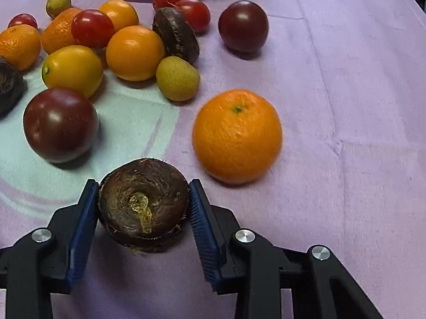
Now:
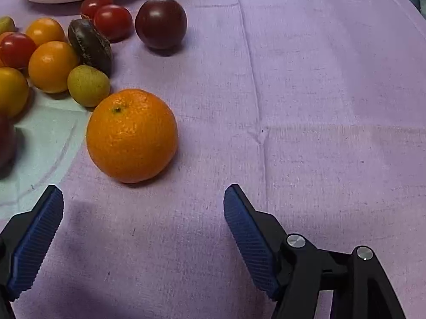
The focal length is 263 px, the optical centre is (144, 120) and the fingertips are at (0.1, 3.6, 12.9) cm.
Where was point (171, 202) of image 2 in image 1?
[269, 204]
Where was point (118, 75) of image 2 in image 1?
[204, 72]
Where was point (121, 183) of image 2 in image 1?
[219, 182]
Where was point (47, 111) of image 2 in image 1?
[123, 100]
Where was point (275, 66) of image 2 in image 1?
[342, 85]
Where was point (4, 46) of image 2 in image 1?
[81, 22]
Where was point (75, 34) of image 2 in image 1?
[170, 23]
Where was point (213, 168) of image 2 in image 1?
[301, 174]
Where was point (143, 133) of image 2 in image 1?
[266, 136]
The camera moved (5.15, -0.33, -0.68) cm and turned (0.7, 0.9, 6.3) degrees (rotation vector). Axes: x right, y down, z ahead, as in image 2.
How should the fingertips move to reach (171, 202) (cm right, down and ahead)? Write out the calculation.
In image 1: (269, 204)
Lens distortion: too large to triangulate
Estimated depth: about 12.5 cm
Right of the camera: about 1.3 cm
Down from the camera: about 4.1 cm
Offset = (right, down, depth) - fingertips = (1.3, 4.1, 12.5) - (0.1, 3.6, 12.9) = (1.2, 0.5, -0.4) cm
Between the fingers? yes
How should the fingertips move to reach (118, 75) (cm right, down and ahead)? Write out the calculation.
In image 1: (204, 72)
Lens distortion: small
With the camera's turn undone = (204, 72) rotated by (-0.7, -0.9, -6.3) degrees = (194, 69)
Disparity in x = 194 - 118 = 76 px
Pixels from centre = 194 - 144 = 50 px
Depth = (focal length * move right - pixels from centre * move ahead) / disparity = (263 * 5.15 - 50 * (-0.68)) / 76 = (1354.45 - (-34)) / 76 = 1388.45 / 76 = 18.3 cm
Right of the camera = (x - centre x) * depth / focal length = (118 - 144) * 18.3 / 263 = -1.8 cm
Down from the camera = (y - centre y) * depth / focal length = (75 - 120) * 18.3 / 263 = -3.1 cm
Offset = (right, down, depth) - fingertips = (-1.8, -3.1, 18.3) - (0.1, 3.6, 12.9) = (-1.9, -6.7, 5.4) cm
Between the fingers? no
